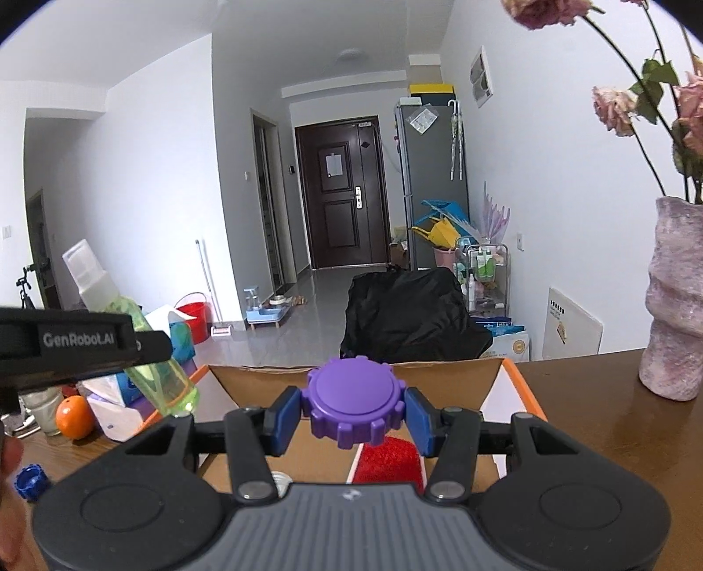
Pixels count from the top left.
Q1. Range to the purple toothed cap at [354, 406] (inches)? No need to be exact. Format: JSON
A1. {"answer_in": 5}

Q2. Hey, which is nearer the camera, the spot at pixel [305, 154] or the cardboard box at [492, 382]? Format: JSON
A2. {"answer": "cardboard box at [492, 382]"}

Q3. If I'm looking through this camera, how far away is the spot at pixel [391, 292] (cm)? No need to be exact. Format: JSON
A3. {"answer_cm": 140}

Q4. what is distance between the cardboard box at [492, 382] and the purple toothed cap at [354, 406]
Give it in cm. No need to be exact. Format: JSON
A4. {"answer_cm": 23}

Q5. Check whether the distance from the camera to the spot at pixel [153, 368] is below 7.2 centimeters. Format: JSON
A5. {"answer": false}

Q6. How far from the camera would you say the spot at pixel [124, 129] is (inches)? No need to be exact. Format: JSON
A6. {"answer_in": 85}

